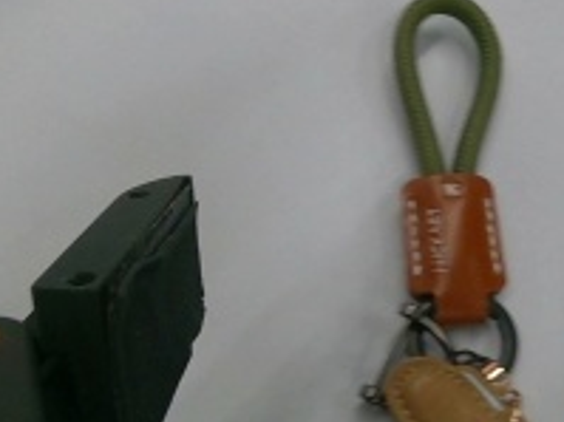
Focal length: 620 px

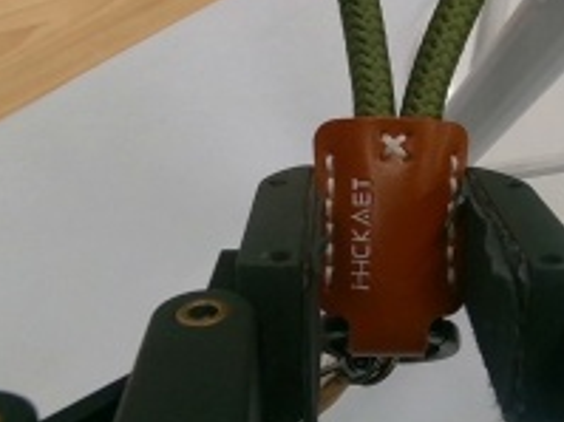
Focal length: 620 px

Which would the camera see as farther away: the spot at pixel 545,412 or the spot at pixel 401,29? The spot at pixel 401,29.
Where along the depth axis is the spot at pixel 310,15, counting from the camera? Approximately 35 cm.
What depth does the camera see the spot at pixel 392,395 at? Approximately 29 cm.
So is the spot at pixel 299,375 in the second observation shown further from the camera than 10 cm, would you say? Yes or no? No.
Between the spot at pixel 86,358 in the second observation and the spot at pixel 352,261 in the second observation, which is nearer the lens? The spot at pixel 352,261 in the second observation.
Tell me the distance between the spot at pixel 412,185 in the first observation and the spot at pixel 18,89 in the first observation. Approximately 12 cm.
